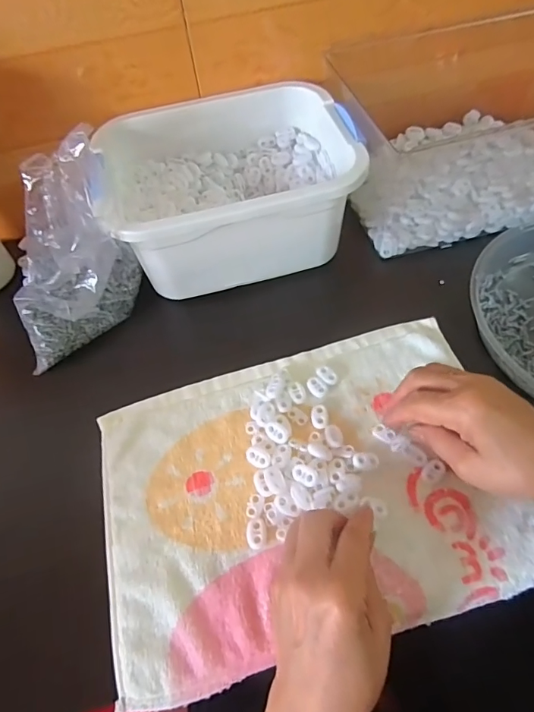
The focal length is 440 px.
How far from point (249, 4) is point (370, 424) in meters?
0.419

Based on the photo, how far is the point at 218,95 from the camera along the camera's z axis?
480 mm

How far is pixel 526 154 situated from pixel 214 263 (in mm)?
412

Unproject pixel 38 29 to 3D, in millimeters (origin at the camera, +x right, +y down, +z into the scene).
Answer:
(-210, -300, 400)

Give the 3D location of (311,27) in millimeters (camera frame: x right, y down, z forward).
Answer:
(46, -343, 453)

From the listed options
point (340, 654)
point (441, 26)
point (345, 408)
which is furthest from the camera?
point (441, 26)

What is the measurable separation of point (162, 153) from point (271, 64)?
6.00 inches

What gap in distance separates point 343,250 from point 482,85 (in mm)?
336

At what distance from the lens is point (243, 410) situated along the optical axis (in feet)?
1.322

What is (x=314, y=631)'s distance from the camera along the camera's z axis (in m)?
0.263

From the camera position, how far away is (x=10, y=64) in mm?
418

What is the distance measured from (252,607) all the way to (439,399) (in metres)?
0.199

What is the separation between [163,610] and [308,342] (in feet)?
1.081

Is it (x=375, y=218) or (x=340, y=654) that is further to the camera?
(x=375, y=218)

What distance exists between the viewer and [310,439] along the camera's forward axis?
378mm

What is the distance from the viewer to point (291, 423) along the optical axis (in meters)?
0.387

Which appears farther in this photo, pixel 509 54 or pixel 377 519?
pixel 509 54

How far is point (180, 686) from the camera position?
299 millimetres

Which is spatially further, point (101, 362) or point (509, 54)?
point (509, 54)

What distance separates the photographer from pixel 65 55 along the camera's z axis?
16.52 inches

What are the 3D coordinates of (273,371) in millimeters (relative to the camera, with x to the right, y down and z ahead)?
(6, 15, 422)

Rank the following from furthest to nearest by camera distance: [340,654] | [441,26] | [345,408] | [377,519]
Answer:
1. [441,26]
2. [345,408]
3. [377,519]
4. [340,654]

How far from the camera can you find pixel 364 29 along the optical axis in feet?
1.530
